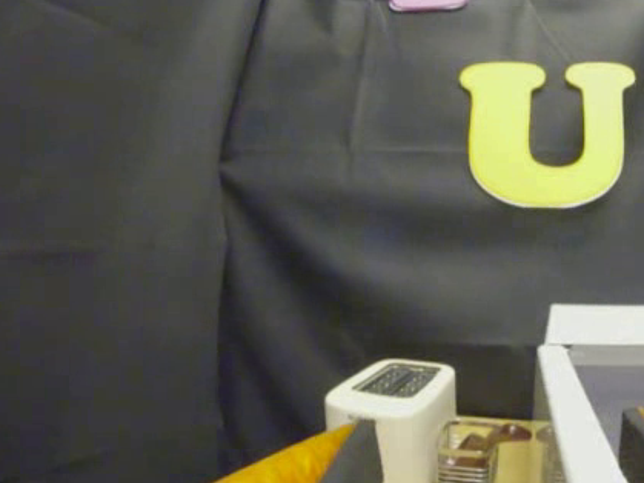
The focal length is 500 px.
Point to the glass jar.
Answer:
[468, 463]

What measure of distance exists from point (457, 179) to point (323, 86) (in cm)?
37.0

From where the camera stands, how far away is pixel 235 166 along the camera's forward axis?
3.448 feet

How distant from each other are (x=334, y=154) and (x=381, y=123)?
119 mm

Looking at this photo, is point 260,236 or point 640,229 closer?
point 640,229

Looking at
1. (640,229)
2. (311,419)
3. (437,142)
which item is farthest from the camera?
(311,419)

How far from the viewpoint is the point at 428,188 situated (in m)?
0.913

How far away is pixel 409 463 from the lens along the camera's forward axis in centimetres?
56.8

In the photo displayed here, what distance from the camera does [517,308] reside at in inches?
33.39

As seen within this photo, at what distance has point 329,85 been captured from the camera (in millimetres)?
1003

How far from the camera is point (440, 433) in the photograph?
0.633 meters

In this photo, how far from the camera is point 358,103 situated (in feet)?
3.229

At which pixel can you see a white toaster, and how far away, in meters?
[394,422], 0.564 meters

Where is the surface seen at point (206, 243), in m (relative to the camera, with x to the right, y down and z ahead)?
(-0.241, 0.009, 1.001)

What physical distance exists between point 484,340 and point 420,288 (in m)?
0.166

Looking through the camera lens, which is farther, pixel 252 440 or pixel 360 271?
pixel 252 440

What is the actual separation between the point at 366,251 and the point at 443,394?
0.370m

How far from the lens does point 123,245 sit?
0.810m

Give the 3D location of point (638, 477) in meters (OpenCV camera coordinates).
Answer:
(0.083, 0.083, 0.107)
